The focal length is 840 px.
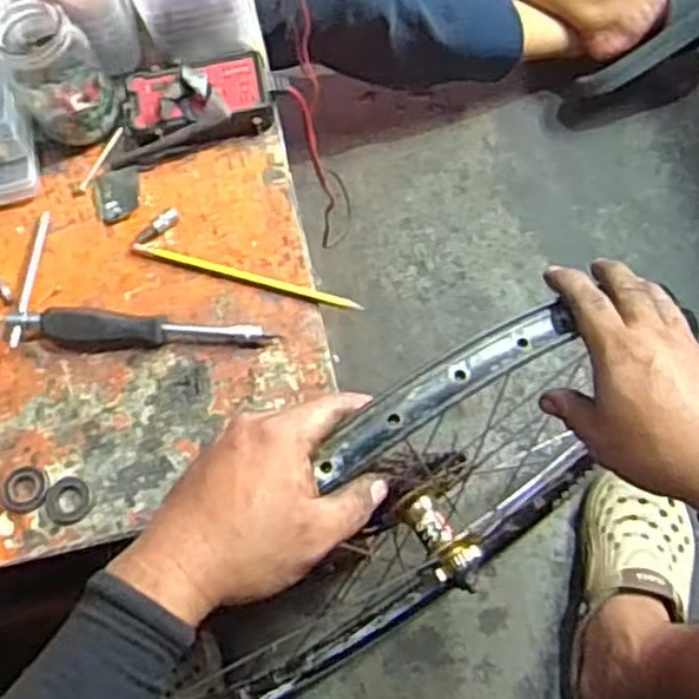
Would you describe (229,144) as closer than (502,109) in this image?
Yes

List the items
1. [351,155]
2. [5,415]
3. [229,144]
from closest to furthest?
[5,415] < [229,144] < [351,155]

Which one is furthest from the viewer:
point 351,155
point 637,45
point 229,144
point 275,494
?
point 351,155

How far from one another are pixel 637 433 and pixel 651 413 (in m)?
0.014

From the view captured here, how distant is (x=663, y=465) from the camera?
45.8cm

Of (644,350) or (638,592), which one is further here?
(638,592)

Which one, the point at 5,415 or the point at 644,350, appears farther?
the point at 5,415

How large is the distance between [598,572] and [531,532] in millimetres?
109

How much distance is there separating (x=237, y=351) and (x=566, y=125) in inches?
30.79

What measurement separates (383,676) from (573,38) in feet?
2.753

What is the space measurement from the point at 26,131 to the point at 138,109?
0.083 meters

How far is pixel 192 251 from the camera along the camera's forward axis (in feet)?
2.052

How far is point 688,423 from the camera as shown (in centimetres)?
45.4

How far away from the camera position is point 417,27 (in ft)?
3.206

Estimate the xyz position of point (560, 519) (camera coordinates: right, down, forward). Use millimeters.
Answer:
(253, 203, 1003)

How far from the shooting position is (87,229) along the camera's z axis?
63.8 cm

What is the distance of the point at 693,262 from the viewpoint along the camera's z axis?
3.636 feet

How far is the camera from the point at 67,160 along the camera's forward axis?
0.665 m

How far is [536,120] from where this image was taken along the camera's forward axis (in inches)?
46.99

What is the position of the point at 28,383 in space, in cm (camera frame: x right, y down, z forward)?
(-22.4, 2.4, 60.4)

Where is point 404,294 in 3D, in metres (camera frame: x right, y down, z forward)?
(0.075, -0.075, 1.121)

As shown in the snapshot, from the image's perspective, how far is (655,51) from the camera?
1.085 m

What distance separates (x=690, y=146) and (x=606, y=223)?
19.9 centimetres
